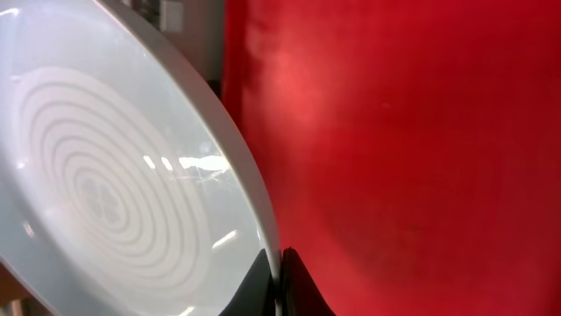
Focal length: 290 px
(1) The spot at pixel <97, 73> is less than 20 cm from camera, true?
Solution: yes
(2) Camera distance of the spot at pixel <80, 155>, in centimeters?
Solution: About 11.4 cm from the camera.
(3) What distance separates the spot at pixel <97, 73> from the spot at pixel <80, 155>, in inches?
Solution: It comes to 1.5 in.
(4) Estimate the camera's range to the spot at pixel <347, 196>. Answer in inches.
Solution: The depth is 9.6 in.
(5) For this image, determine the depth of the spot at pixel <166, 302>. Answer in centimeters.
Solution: It's about 13.1 cm away.
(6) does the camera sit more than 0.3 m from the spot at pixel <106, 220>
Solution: no
